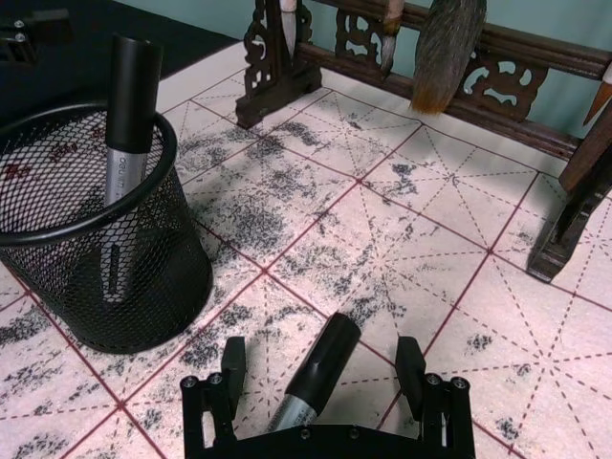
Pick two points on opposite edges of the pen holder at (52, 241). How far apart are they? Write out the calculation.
Real size ≈ 12.4 cm
Opposite edges: (63, 108), (130, 352)
Size in the image = √((130 − 63)² + (352 − 108)²) = 253 px
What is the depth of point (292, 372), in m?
0.187
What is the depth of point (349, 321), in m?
0.185
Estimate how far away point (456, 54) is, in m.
0.199
